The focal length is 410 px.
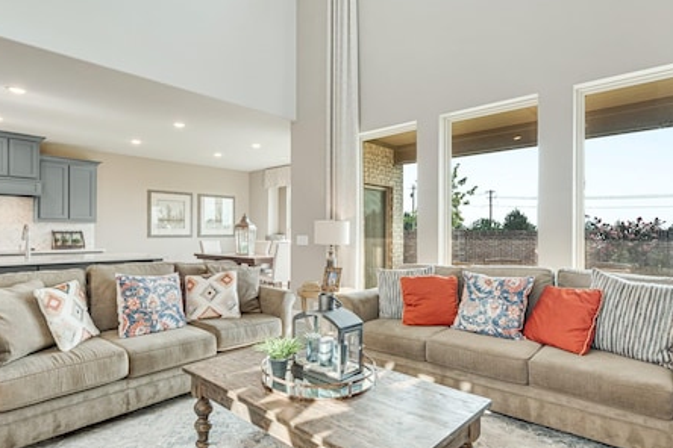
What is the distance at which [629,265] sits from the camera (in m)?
3.14

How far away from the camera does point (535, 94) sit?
3.46m

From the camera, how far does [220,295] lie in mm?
3297

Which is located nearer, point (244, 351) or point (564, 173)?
point (244, 351)

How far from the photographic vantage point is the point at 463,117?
397 cm

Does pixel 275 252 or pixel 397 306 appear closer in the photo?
pixel 397 306

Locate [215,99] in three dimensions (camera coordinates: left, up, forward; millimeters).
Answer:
(1216, 1243, 4119)

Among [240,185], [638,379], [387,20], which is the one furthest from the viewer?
[240,185]

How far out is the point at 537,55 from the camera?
3449 millimetres

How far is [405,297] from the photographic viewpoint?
3230 millimetres

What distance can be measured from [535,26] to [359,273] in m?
2.76

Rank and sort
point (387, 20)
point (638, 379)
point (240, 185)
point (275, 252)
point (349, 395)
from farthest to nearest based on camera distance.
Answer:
point (240, 185), point (275, 252), point (387, 20), point (638, 379), point (349, 395)

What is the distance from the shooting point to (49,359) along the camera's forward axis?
2193 millimetres

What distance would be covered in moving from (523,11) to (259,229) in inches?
252

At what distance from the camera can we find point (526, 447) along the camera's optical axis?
2.24 m

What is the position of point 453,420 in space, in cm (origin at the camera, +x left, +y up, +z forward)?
(-45, -76, 159)

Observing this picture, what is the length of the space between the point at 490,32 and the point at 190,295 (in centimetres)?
338

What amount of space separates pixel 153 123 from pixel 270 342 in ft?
13.4

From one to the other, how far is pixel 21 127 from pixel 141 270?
3591mm

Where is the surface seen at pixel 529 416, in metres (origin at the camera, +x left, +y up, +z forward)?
(-1.13, -1.14, 2.45)

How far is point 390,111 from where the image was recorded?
4364 mm

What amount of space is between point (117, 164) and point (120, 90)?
3.65 m
